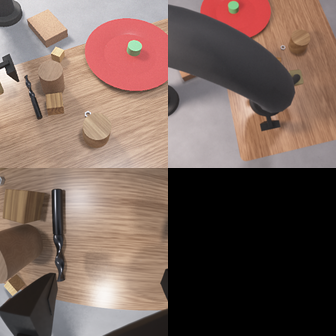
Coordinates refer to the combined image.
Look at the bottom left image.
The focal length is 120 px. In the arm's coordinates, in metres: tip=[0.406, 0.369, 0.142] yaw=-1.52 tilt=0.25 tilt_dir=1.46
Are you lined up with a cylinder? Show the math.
Cylinder: pixel (9, 251)
Where the gripper would land: (115, 259)
Offset right in the picture ~ -0.093 m
Offset up in the picture ~ 0.022 m
Picture right, in the arm's axes = (cos(yaw), sin(yaw)) = (cos(-1.52), sin(-1.52)) = (0.051, -0.999)
Picture up, in the arm's axes = (-sin(yaw), cos(yaw)) = (0.999, 0.051)
Move = offset right * picture right + offset up * picture up = -0.093 * (0.051, -0.999) + 0.022 * (0.999, 0.051) = (0.017, 0.094) m
Target = tip + move = (0.406, 0.369) + (0.017, 0.094) = (0.423, 0.463) m
Distance to move = sqrt(0.017**2 + 0.094**2) = 0.096 m
Lined up (within 0.02 m)? 0.096 >= 0.02, so no
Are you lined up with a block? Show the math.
Block: pixel (14, 285)
Where the gripper would land: (115, 259)
Offset right in the picture ~ -0.146 m
Offset up in the picture ~ -0.056 m
Picture right, in the arm's axes = (cos(yaw), sin(yaw)) = (cos(-1.52), sin(-1.52)) = (0.051, -0.999)
Picture up, in the arm's axes = (-sin(yaw), cos(yaw)) = (0.999, 0.051)
Move = offset right * picture right + offset up * picture up = -0.146 * (0.051, -0.999) + (-0.056) * (0.999, 0.051) = (-0.063, 0.143) m
Target = tip + move = (0.406, 0.369) + (-0.063, 0.143) = (0.343, 0.512) m
Distance to move = sqrt((-0.063)**2 + 0.143**2) = 0.156 m
Lined up (within 0.02 m)? 0.156 >= 0.02, so no
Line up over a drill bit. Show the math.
Drill bit: pixel (58, 230)
Where the gripper would land: (115, 259)
Offset right in the picture ~ -0.063 m
Offset up in the picture ~ 0.032 m
Picture right, in the arm's axes = (cos(yaw), sin(yaw)) = (cos(-1.52), sin(-1.52)) = (0.051, -0.999)
Picture up, in the arm's axes = (-sin(yaw), cos(yaw)) = (0.999, 0.051)
Move = offset right * picture right + offset up * picture up = -0.063 * (0.051, -0.999) + 0.032 * (0.999, 0.051) = (0.029, 0.065) m
Target = tip + move = (0.406, 0.369) + (0.029, 0.065) = (0.435, 0.434) m
Distance to move = sqrt(0.029**2 + 0.065**2) = 0.071 m
Lined up before the move (within 0.02 m)? 0.071 >= 0.02, so no
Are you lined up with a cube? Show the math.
Cube: pixel (22, 205)
Where the gripper would land: (115, 259)
Offset right in the picture ~ -0.091 m
Offset up in the picture ~ 0.061 m
Picture right, in the arm's axes = (cos(yaw), sin(yaw)) = (cos(-1.52), sin(-1.52)) = (0.051, -0.999)
Picture up, in the arm's axes = (-sin(yaw), cos(yaw)) = (0.999, 0.051)
Move = offset right * picture right + offset up * picture up = -0.091 * (0.051, -0.999) + 0.061 * (0.999, 0.051) = (0.056, 0.094) m
Target = tip + move = (0.406, 0.369) + (0.056, 0.094) = (0.462, 0.463) m
Distance to move = sqrt(0.056**2 + 0.094**2) = 0.109 m
Lined up (within 0.02 m)? 0.109 >= 0.02, so no
